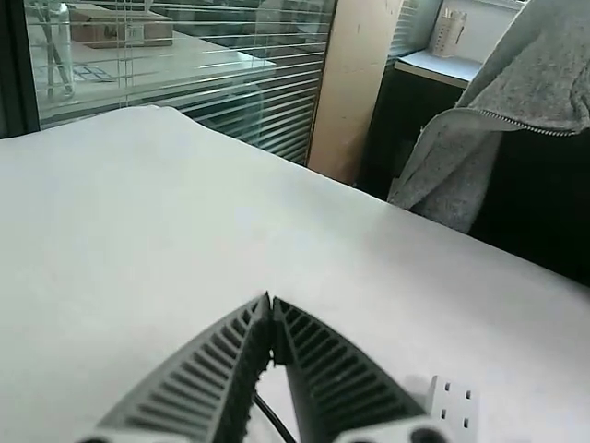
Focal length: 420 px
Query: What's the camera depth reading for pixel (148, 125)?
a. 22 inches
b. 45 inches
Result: a.
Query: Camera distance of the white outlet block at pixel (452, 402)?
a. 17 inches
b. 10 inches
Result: b.
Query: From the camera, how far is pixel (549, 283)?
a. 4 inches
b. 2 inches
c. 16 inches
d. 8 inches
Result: c.
